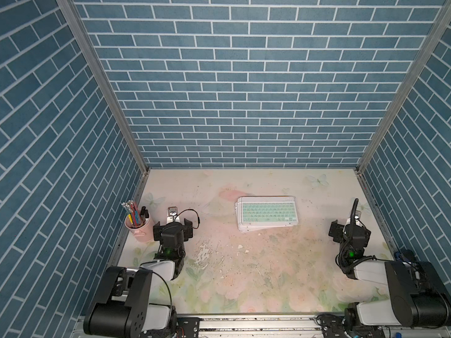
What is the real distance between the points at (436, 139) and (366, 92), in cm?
32.5
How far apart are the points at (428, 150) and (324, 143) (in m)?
0.428
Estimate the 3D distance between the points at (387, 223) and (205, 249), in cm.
84.8
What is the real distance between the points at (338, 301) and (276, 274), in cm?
23.6
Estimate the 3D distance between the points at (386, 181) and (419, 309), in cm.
76.3
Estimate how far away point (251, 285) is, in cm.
85.1
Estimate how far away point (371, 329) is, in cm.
69.1
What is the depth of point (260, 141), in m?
1.135
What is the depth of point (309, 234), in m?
0.993
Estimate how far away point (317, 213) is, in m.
1.064
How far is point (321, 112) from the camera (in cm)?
102.2
